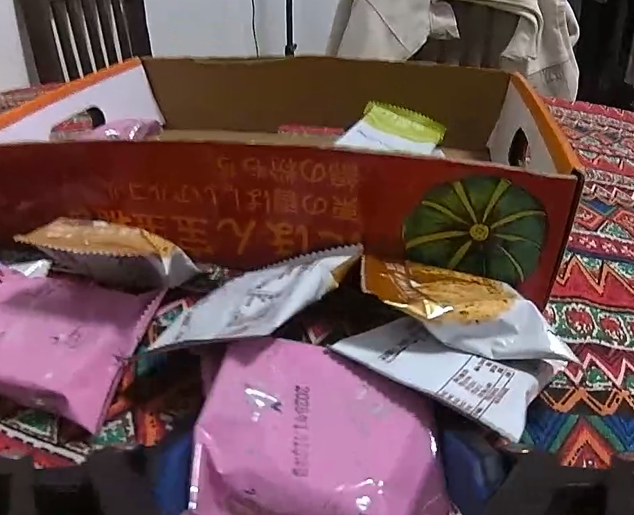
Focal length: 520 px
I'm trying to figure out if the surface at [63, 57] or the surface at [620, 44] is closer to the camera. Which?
the surface at [63, 57]
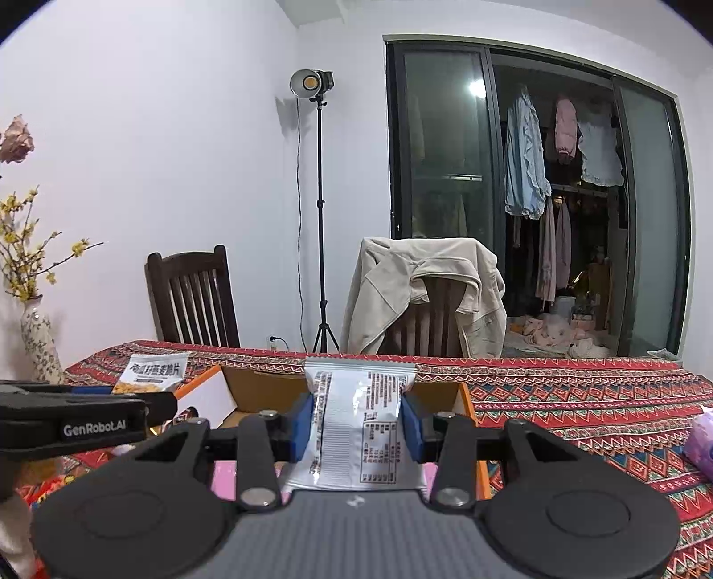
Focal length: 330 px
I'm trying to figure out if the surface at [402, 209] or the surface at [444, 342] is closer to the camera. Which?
the surface at [444, 342]
